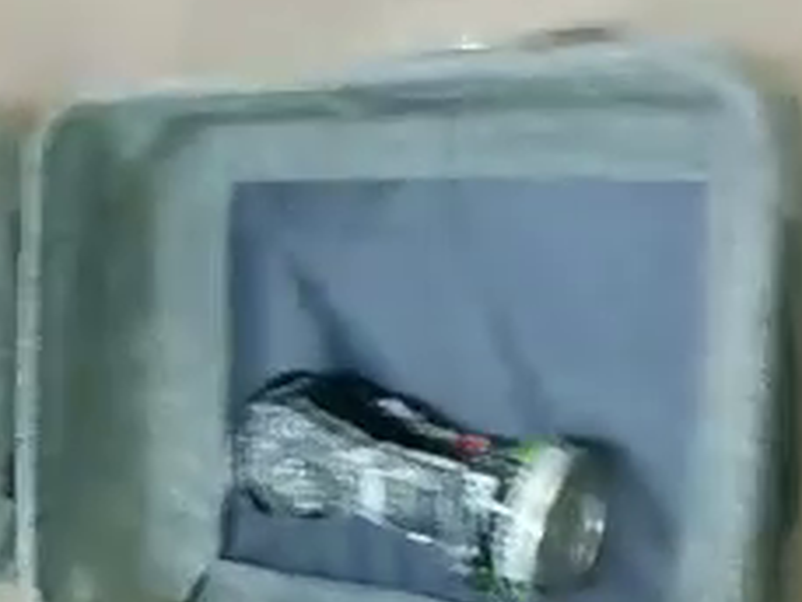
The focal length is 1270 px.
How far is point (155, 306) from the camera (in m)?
0.547
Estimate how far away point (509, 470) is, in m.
0.422
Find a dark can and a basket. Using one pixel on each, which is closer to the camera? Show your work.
Dark can: at (422, 481), depth ≈ 43.2 cm
Basket: at (117, 365), depth ≈ 54.0 cm
Compare the depths: 43.2 < 54.0
Closer to the camera: dark can
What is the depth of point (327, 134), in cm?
48.9
